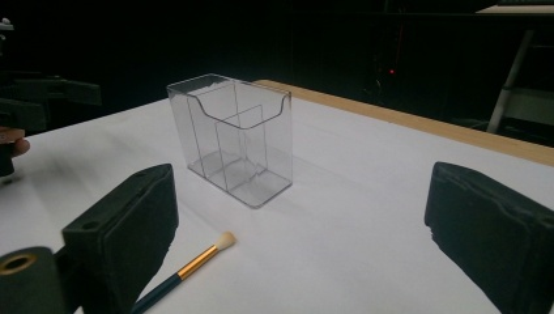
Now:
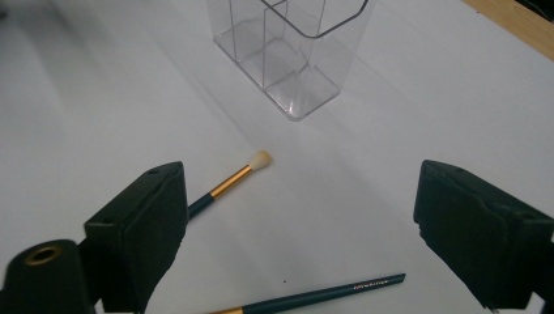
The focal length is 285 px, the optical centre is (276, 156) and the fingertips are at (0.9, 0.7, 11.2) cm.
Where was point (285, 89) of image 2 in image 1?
[245, 188]
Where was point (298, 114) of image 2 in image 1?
[257, 203]
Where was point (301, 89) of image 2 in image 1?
[257, 185]
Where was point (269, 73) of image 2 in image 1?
[232, 180]
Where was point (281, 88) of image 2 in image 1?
[242, 188]
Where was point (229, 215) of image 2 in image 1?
[196, 292]
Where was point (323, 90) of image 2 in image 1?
[277, 184]
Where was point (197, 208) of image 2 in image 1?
[165, 288]
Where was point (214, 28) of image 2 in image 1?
[187, 159]
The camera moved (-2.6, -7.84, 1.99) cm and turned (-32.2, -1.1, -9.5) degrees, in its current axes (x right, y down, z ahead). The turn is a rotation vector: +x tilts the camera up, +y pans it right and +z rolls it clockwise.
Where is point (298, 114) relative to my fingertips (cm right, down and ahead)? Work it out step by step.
Same point in image 1: (257, 203)
Lens distortion: small
With the camera's turn undone = (257, 203) rotated by (32.2, 1.1, 9.5) degrees = (268, 33)
Parallax in y = 33 - 114 = -81 px
Pixels from centre = 33 - 156 = -123 px
Depth = (focal length * move down - pixels from centre * move ahead) / parallax = (285 * (-7.84) - (-123) * 1.99) / (-81) = (-2234.4 - (-244.77)) / (-81) = -1989.63 / (-81) = 24.6 cm
Right of the camera = (x - centre x) * depth / focal length = (298 - 276) * 24.6 / 285 = 1.9 cm
Down from the camera = (y - centre y) * depth / focal length = (114 - 156) * 24.6 / 285 = -3.6 cm
From the fingertips = (right, down, depth) - fingertips = (1.9, -3.6, 24.6) - (0.9, 0.7, 11.2) = (1.0, -4.3, 13.4) cm
Would closing now pinch that exact spot? no
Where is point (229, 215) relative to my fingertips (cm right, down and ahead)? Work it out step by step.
Same point in image 1: (196, 292)
Lens distortion: small
With the camera's turn undone = (196, 292) rotated by (32.2, 1.1, 9.5) degrees = (201, 110)
Parallax in y = 110 - 215 = -105 px
Pixels from centre = 110 - 156 = -46 px
Depth = (focal length * move down - pixels from centre * move ahead) / parallax = (285 * (-7.84) - (-46) * 1.99) / (-105) = (-2234.4 - (-91.54)) / (-105) = -2142.86 / (-105) = 20.4 cm
Right of the camera = (x - centre x) * depth / focal length = (229 - 276) * 20.4 / 285 = -3.4 cm
Down from the camera = (y - centre y) * depth / focal length = (215 - 156) * 20.4 / 285 = 4.2 cm
From the fingertips = (right, down, depth) - fingertips = (-3.4, 4.2, 20.4) - (0.9, 0.7, 11.2) = (-4.3, 3.5, 9.2) cm
Would closing now pinch that exact spot? no
